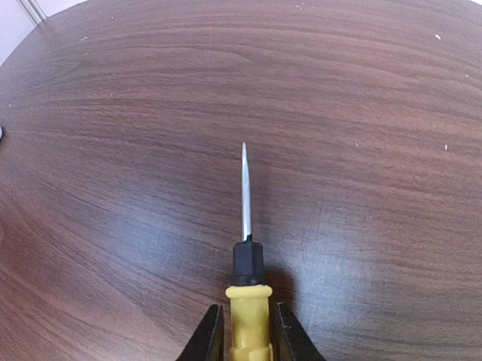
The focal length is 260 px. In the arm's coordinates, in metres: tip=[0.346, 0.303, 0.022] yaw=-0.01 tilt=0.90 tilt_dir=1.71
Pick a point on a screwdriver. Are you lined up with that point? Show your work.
Screwdriver: at (248, 294)
Going straight down, the gripper lands at: (248, 315)
Offset right in the image ≈ 0.002 m
Offset up in the image ≈ 0.009 m
Image right, in the arm's axes = (cos(yaw), sin(yaw)) = (cos(-0.01), sin(-0.01)) = (1.000, -0.010)
Image up, in the arm's axes = (-sin(yaw), cos(yaw)) = (0.010, 1.000)
Move = offset right * image right + offset up * image up = 0.002 * (1.000, -0.010) + 0.009 * (0.010, 1.000) = (0.002, 0.009) m
Goal = tip + move = (0.346, 0.303) + (0.002, 0.009) = (0.348, 0.312) m
Length of the move = sqrt(0.002^2 + 0.009^2) = 0.009 m
Lined up (within 0.02 m)? 0.009 < 0.02, so yes
